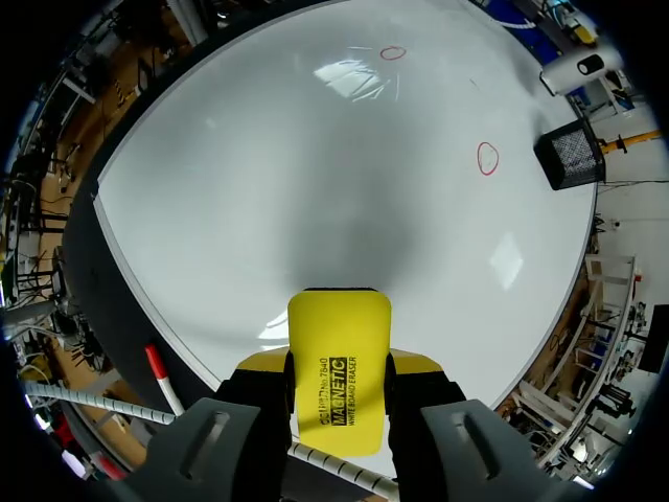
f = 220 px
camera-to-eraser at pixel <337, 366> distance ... 8.7 cm
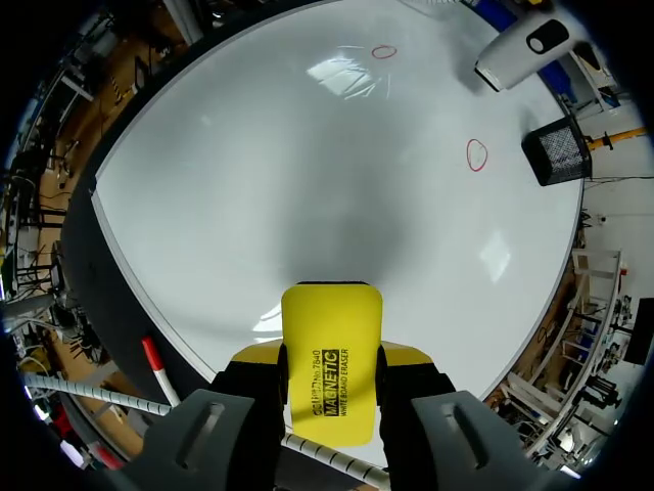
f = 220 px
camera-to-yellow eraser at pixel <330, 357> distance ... 9.2 cm
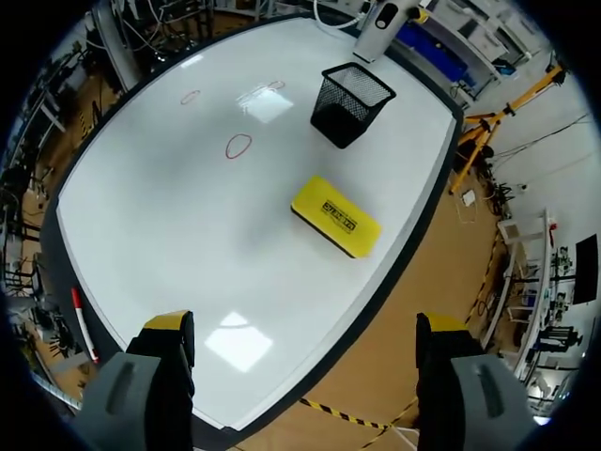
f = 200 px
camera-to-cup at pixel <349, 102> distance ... 19.1 cm
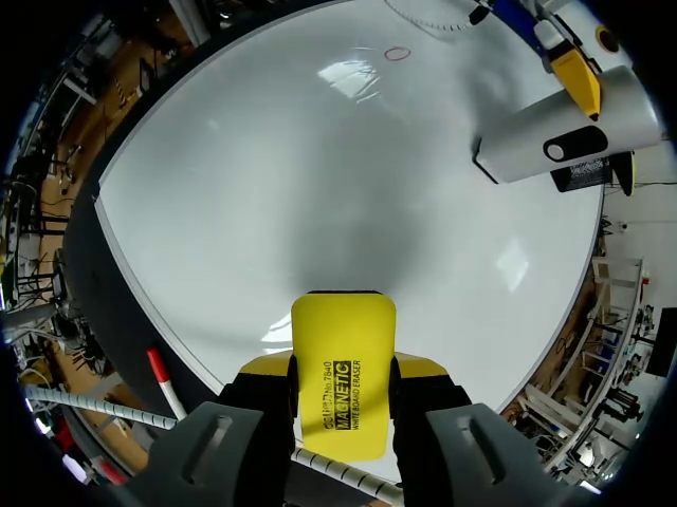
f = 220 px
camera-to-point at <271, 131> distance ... 15.9 cm
